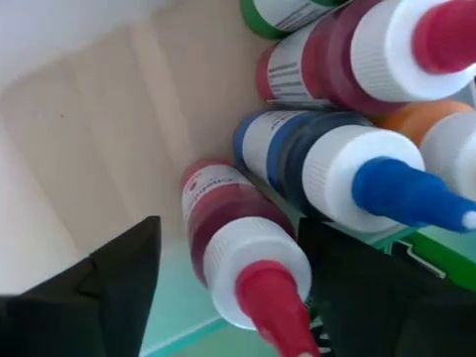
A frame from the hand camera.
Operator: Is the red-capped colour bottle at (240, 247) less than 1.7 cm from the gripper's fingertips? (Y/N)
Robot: N
